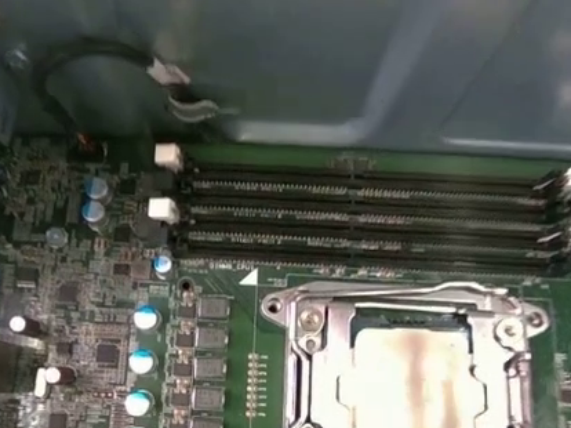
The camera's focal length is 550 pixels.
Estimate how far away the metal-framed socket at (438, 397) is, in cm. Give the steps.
Actual size ≈ 8.3 cm
Edges: (286, 397), (530, 397)
Apparent size = 530 − 286 = 244 px
Depth = focal length × actual size / apparent size = 550 × 8.3 / 244 = 18.7 cm
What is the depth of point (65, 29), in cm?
15.2
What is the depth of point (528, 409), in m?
0.183
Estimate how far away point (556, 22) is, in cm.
13.9
